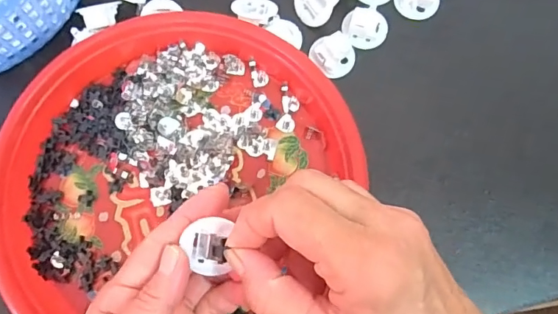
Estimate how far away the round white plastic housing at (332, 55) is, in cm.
34.0
